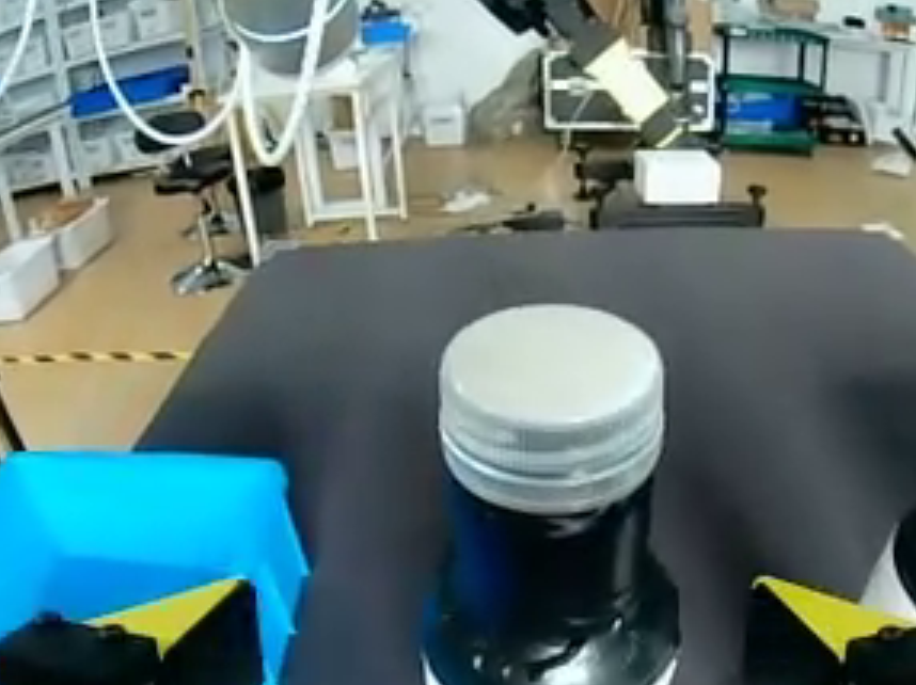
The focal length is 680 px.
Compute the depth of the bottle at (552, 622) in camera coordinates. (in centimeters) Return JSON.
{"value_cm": 12.5}
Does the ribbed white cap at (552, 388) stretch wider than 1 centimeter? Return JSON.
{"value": true}
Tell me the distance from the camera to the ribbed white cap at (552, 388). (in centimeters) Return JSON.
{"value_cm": 11.0}
